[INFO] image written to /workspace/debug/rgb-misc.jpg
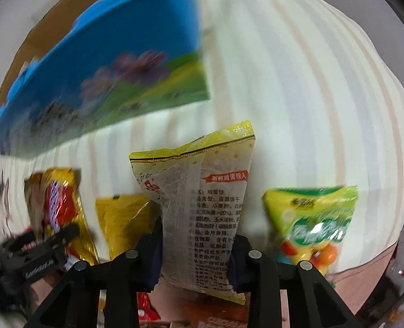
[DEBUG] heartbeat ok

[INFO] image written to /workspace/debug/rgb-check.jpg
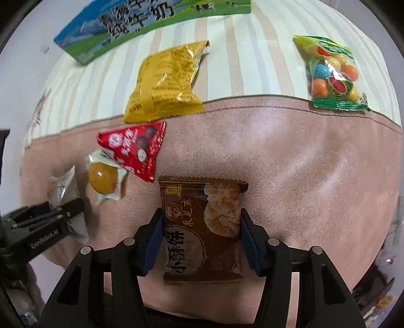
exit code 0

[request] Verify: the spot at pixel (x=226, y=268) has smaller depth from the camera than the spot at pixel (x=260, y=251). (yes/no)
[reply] no
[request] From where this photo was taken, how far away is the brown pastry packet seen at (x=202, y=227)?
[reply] ~3.8in
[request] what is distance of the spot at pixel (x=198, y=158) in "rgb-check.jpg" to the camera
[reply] ~6.4in
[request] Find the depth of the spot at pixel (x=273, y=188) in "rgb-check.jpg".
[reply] ~5.7in
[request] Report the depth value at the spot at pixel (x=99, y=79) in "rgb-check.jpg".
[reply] ~8.1in
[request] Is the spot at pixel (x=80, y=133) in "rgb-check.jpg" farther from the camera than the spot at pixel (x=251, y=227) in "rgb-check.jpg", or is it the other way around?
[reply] the spot at pixel (x=80, y=133) in "rgb-check.jpg"
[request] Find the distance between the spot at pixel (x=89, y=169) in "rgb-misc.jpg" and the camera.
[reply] ~6.4in
